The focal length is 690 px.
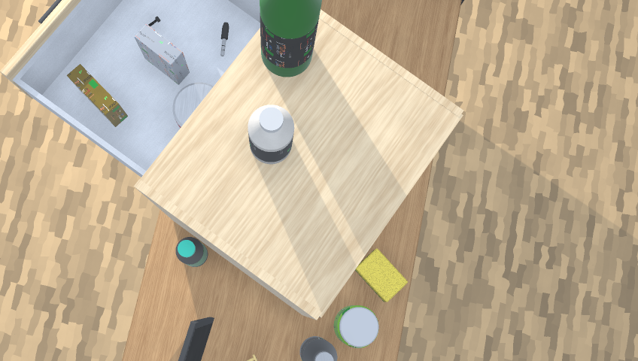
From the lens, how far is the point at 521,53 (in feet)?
7.315

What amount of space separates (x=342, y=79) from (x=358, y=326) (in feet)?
1.601

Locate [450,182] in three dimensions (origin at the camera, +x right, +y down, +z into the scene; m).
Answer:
(0.406, 0.006, 2.138)

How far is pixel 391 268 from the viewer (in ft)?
4.449

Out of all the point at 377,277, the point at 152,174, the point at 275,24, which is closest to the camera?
the point at 275,24

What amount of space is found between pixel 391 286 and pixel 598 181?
1.124 meters

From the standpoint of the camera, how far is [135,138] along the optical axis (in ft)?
3.654

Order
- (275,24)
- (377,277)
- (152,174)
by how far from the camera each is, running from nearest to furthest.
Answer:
(275,24), (152,174), (377,277)

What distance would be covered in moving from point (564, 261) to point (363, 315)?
1.082 metres

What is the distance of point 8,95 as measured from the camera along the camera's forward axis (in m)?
2.085

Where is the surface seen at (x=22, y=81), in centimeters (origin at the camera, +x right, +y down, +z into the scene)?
(-44.0, -14.7, 102.3)

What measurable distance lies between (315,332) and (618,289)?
1198 millimetres

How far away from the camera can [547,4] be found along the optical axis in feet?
7.437

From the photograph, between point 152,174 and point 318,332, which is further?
point 318,332

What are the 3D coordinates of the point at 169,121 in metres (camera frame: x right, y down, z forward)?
(-0.243, -0.096, 1.123)

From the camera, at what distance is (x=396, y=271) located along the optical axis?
135.6 centimetres

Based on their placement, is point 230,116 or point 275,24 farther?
point 230,116

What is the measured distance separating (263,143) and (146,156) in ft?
0.987

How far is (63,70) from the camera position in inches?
44.28

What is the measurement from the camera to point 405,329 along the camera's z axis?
6.722 ft

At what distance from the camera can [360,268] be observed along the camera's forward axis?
1.352 meters

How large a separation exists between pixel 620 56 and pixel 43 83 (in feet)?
6.069
